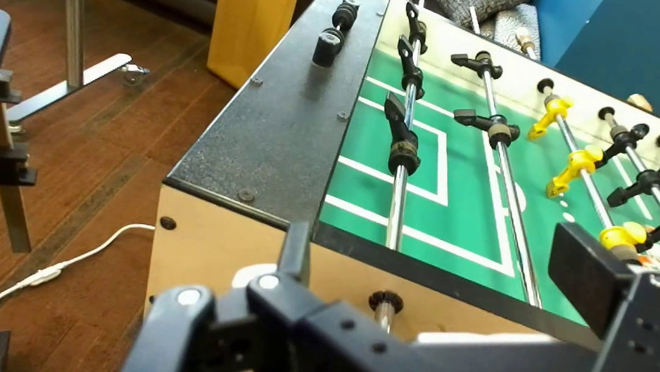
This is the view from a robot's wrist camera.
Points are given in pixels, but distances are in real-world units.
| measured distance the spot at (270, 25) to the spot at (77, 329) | 156.6 centimeters. |
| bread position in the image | Bread not found. |
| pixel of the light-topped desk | Light-topped desk not visible. |
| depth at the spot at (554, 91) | 100.0 centimeters. |
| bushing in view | True. |
